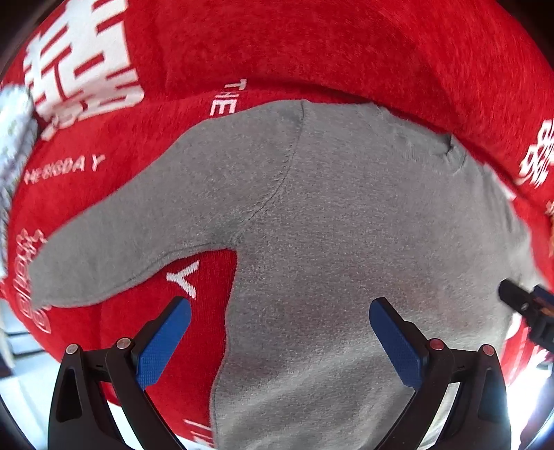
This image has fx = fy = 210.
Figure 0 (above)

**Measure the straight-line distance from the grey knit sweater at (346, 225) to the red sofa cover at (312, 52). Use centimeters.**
around 19.5 cm

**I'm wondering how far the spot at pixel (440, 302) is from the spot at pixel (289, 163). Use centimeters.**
around 20.8 cm

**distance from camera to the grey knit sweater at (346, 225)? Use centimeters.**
around 18.0 cm

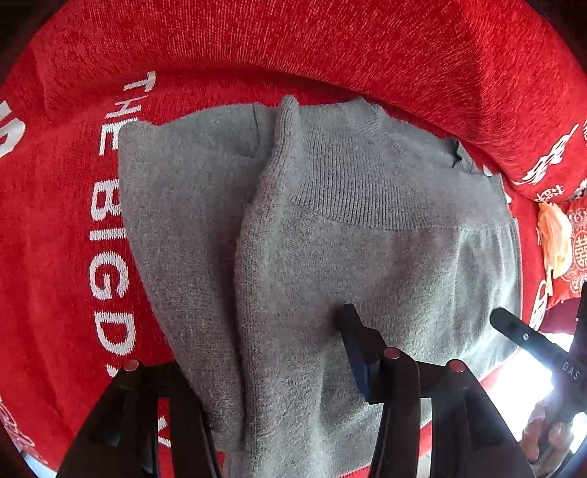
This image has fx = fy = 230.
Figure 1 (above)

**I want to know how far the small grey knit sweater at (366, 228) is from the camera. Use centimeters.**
around 14.3 cm

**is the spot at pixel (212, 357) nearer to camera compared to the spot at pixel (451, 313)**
yes

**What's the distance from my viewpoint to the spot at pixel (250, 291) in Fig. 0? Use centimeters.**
around 15.4 cm

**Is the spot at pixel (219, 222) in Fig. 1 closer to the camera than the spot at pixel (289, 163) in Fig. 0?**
yes

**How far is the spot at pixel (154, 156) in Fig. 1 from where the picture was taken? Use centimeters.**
around 10.6 cm

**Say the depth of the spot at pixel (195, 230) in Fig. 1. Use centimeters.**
around 10.9 cm

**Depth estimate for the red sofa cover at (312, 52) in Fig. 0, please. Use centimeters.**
around 17.0 cm

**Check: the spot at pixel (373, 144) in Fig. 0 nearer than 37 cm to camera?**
yes

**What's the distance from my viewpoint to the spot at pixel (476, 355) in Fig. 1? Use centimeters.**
around 16.4 cm

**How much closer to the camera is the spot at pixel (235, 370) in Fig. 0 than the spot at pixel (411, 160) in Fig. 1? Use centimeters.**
4.0 cm

